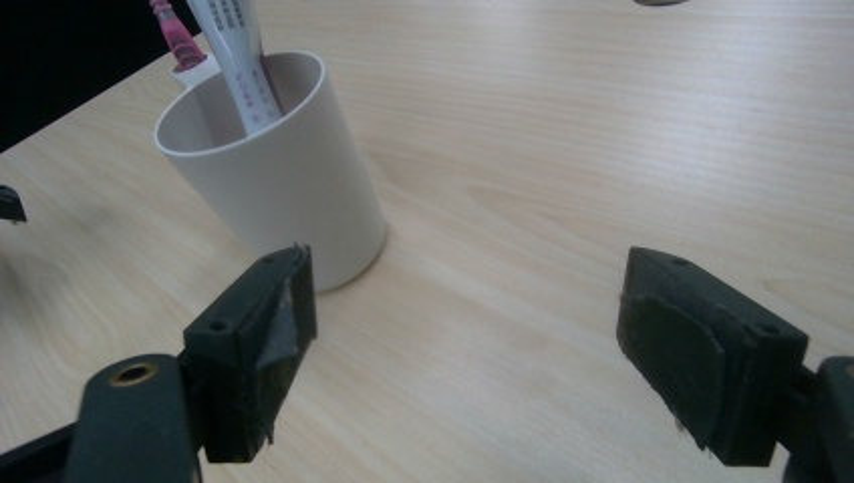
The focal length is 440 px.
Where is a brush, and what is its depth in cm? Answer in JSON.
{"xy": [174, 25], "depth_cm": 21.6}
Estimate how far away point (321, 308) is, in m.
0.223
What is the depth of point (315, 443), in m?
0.178
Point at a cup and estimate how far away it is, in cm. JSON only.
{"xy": [278, 174], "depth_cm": 17.2}
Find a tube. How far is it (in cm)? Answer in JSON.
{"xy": [238, 59], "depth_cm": 17.3}
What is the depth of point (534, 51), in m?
0.342
